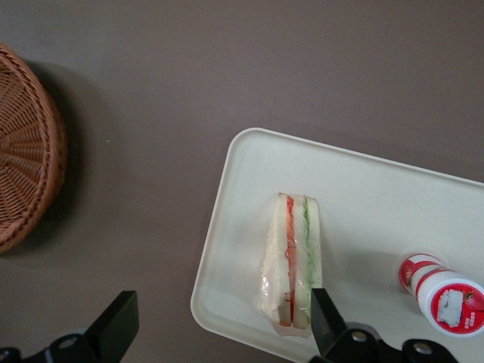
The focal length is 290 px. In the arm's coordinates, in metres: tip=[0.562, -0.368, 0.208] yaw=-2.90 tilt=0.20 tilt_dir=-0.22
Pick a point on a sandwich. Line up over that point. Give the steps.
Sandwich: at (293, 261)
Going straight down, the gripper lands at: (263, 215)
Gap right in the picture ≈ 0.038 m
Gap up in the picture ≈ -0.033 m
Picture right, in the arm's axes = (cos(yaw), sin(yaw)) = (cos(-2.90), sin(-2.90)) = (-0.971, -0.239)
Picture up, in the arm's axes = (-sin(yaw), cos(yaw)) = (0.239, -0.971)
Move = gap right · picture right + gap up · picture up = 0.038 · (-0.971, -0.239) + (-0.033) · (0.239, -0.971) = (-0.045, 0.023) m
Goal = tip + move = (0.562, -0.368) + (-0.045, 0.023) = (0.517, -0.345) m
Length of the move = √((-0.045)² + 0.023²) = 0.051 m
Lined up before the move (within 0.02 m)? 0.051 ≥ 0.02, so no
